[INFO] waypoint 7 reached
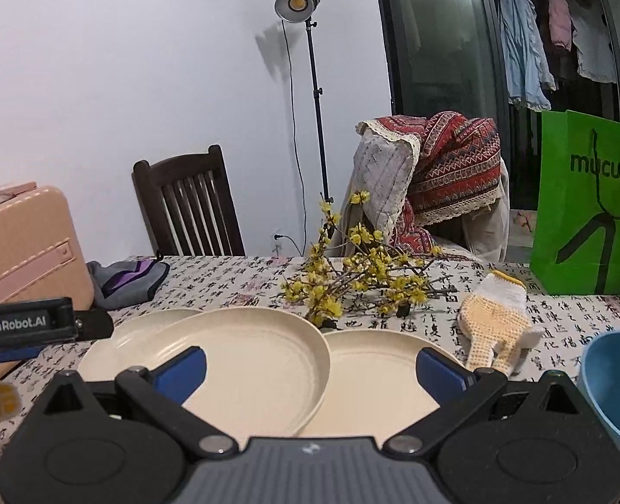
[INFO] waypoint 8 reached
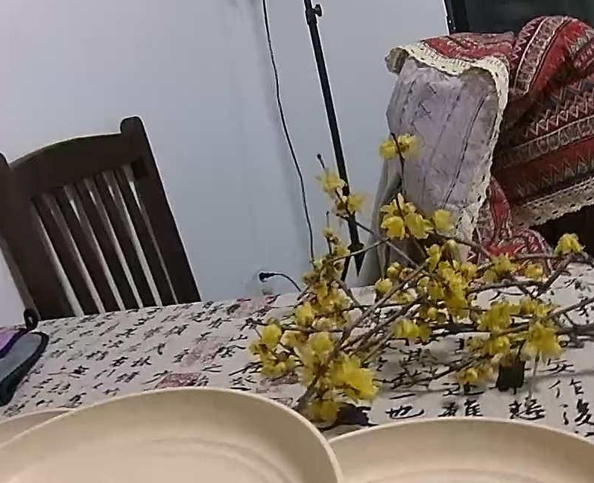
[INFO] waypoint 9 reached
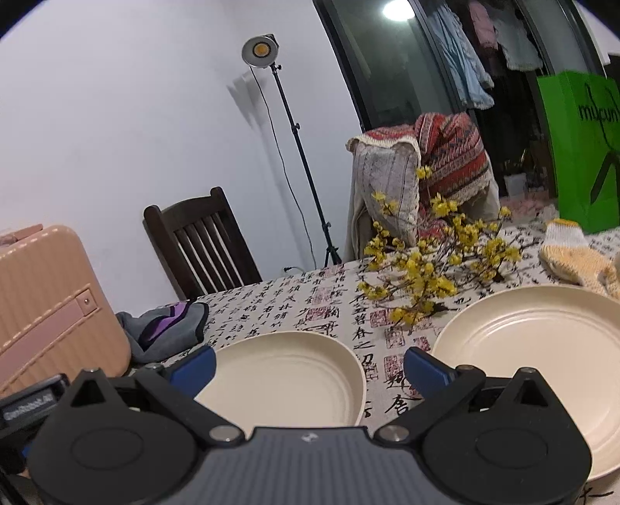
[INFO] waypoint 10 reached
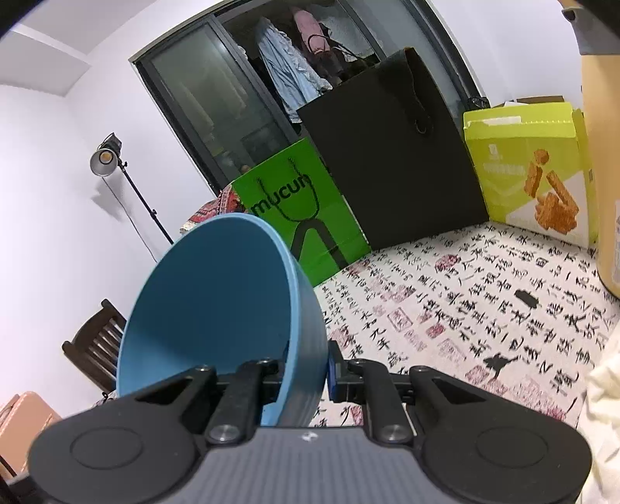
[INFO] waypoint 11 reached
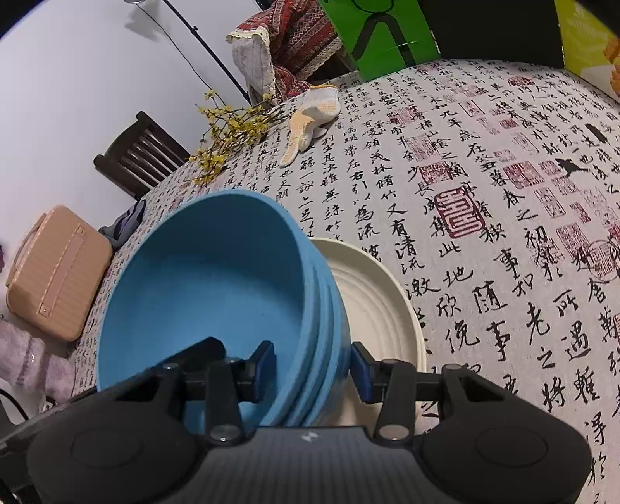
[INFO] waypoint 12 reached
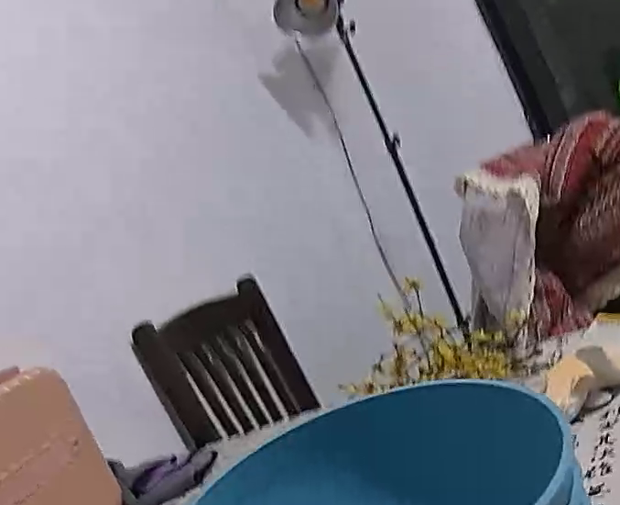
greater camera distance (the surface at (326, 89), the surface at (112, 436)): the surface at (326, 89)
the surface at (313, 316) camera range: 1843mm
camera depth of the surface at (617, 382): 558mm
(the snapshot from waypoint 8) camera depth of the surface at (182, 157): 1323mm
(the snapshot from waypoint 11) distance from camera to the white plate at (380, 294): 200mm
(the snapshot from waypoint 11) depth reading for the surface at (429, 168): 277mm
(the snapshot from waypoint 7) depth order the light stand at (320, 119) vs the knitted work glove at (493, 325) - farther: the light stand
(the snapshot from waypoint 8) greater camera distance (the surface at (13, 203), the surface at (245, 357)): the surface at (13, 203)
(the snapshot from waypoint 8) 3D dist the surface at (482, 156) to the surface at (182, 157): 789mm
